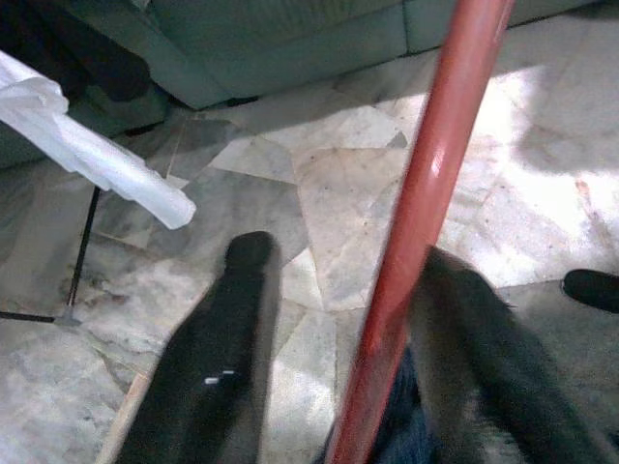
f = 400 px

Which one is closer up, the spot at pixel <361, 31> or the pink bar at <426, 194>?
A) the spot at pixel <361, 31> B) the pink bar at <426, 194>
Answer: B)
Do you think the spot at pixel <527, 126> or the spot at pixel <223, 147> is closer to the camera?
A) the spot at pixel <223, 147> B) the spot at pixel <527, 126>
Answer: B)
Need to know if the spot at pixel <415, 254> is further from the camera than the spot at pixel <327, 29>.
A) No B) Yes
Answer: A)
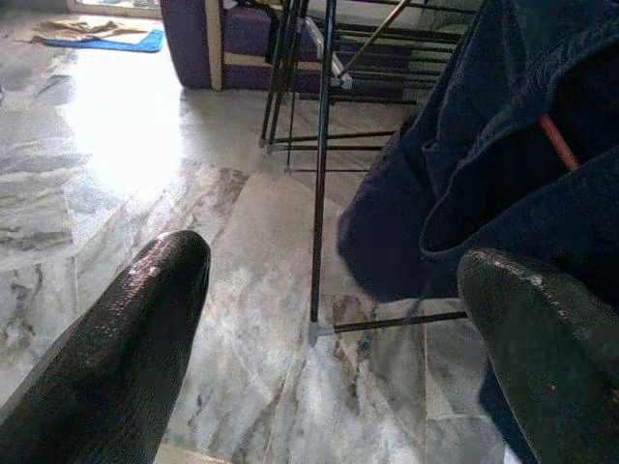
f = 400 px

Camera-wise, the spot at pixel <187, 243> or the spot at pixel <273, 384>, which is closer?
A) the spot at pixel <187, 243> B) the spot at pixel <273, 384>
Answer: A)
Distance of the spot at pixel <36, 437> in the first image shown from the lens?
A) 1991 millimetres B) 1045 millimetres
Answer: B)
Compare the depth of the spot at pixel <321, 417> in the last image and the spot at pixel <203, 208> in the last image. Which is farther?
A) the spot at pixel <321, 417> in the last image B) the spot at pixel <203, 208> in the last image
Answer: B)
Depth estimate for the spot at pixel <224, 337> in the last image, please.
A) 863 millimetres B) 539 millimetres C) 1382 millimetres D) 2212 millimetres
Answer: A)
